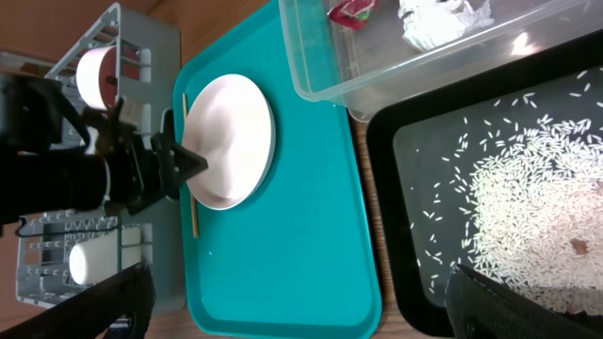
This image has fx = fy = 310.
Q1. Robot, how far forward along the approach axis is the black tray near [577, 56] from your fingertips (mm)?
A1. roughly 146 mm

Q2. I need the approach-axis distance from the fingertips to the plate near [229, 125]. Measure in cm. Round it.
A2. roughly 35 cm

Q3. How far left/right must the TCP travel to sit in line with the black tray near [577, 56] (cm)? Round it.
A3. 19 cm right

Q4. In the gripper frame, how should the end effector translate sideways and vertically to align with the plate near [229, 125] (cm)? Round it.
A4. 10 cm left, then 5 cm down

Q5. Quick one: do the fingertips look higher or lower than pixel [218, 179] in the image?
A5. lower

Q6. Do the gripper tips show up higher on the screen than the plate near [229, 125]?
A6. no

